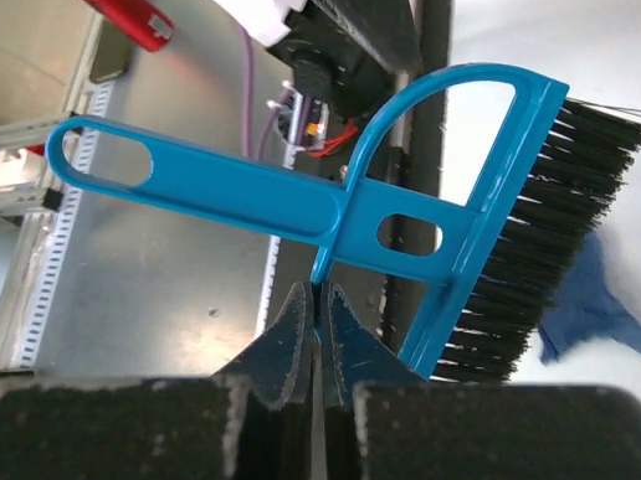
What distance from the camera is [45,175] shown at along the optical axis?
763 millimetres

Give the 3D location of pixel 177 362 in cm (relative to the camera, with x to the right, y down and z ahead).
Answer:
(-15.2, 12.9, 51.1)

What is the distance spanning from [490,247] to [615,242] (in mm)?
267

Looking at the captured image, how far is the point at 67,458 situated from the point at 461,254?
0.132 m

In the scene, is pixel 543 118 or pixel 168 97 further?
pixel 168 97

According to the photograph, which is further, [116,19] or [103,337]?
[116,19]

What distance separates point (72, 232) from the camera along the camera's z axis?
0.671m

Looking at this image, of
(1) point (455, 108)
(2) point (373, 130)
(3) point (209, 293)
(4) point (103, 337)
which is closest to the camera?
(2) point (373, 130)

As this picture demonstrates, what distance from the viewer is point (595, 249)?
13.78 inches

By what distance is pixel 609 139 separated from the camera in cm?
14.3

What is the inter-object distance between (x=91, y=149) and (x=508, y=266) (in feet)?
2.293

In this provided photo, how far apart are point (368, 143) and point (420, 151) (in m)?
0.343

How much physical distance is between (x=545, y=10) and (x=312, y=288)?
0.427 meters

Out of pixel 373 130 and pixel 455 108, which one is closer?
pixel 373 130

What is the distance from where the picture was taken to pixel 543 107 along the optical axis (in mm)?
135

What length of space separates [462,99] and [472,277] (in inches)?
13.55

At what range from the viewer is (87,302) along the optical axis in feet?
2.005

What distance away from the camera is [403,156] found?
463 millimetres

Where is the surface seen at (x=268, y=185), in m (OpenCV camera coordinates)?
(-0.014, -0.015, 0.131)

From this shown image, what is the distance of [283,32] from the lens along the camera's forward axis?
0.359 metres

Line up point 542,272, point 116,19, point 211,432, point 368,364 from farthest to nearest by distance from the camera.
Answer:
point 116,19, point 542,272, point 368,364, point 211,432

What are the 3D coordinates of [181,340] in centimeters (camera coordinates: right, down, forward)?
(-14.8, 10.6, 51.7)

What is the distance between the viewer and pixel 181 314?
52.8cm
